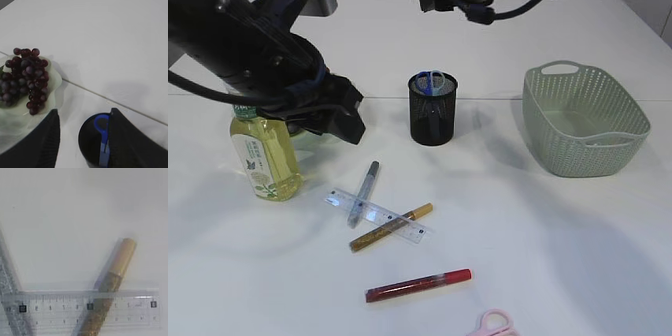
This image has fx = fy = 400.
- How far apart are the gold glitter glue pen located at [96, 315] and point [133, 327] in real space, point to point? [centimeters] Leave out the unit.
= 3.3
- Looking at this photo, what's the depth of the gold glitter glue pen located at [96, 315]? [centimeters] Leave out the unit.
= 29.9
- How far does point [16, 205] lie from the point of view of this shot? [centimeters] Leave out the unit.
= 32.3
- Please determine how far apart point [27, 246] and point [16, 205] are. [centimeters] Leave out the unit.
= 3.5
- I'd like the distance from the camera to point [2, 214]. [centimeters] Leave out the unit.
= 32.0
